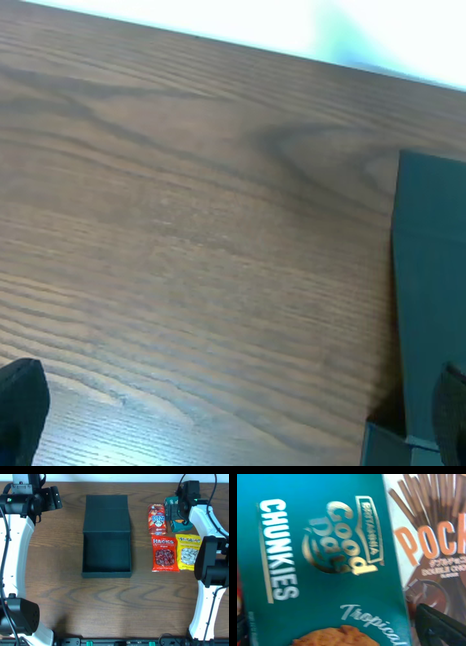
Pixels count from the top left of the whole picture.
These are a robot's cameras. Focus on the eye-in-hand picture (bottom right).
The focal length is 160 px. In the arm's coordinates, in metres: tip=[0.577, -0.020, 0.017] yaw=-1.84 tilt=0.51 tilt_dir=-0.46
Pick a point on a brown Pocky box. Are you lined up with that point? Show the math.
Brown Pocky box: at (445, 536)
Spot straight below the gripper: (338, 616)
Gap right in the image ~ 0.070 m
Gap up in the image ~ 0.050 m
Image right, in the arm's axes = (cos(yaw), sin(yaw)) = (cos(-1.84), sin(-1.84)) = (-0.266, -0.964)
Image up, in the arm's axes = (-sin(yaw), cos(yaw)) = (0.964, -0.266)
Move = gap right * image right + gap up * image up = 0.070 * (-0.266, -0.964) + 0.050 * (0.964, -0.266) = (0.030, -0.081) m
New position = tip + move = (0.577, -0.020) + (0.030, -0.081) = (0.607, -0.101) m
Length of the move = sqrt(0.030**2 + (-0.081)**2) = 0.086 m
Lined up (within 0.02 m)? 0.086 >= 0.02, so no
